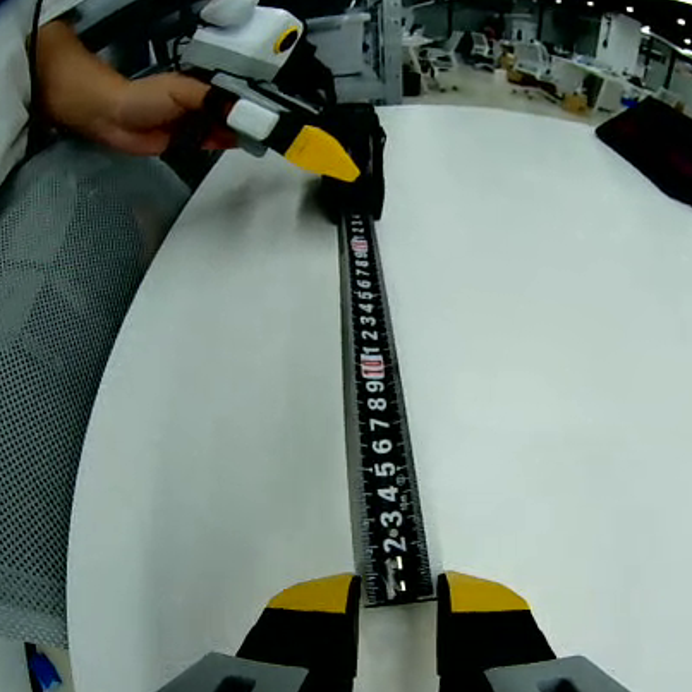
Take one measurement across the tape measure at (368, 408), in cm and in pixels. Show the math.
Actual span ~ 2.7 cm
Endpoints: (345, 412), (404, 403)
Apparent span = sqrt((404 - 345)**2 + (412 - 403)**2) = 60 px
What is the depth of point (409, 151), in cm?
31.4
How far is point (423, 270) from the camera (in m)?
0.215
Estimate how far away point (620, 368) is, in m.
0.179
